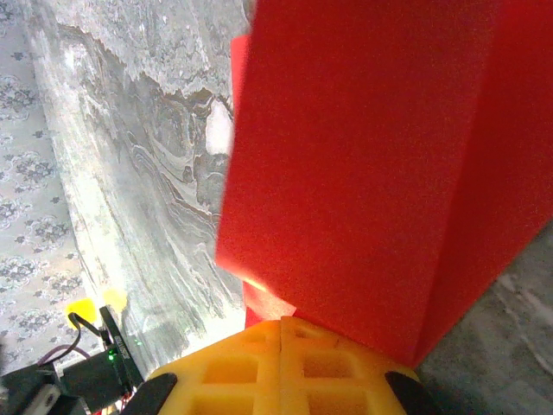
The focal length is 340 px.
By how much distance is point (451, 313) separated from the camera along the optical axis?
55 mm

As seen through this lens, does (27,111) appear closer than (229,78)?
No

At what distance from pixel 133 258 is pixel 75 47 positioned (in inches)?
6.00

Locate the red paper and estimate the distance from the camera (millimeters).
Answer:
(363, 156), 61 millimeters

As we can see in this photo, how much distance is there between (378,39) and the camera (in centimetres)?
5.4

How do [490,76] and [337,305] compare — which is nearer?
[490,76]

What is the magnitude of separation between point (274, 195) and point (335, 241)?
20 millimetres

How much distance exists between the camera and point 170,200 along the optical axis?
5.93 inches

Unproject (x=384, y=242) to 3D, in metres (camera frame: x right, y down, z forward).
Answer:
(0.020, 0.006, 0.062)

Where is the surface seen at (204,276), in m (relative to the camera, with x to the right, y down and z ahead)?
(-0.031, 0.029, 0.141)

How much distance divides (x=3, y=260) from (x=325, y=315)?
0.69 m

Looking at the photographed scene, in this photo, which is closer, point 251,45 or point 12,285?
point 251,45

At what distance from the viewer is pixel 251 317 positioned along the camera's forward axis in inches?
4.28

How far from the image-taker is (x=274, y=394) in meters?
0.06

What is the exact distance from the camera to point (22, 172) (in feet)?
1.79

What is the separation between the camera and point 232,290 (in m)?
0.12

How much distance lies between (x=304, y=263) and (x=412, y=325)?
0.03m

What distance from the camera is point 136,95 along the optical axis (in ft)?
0.51
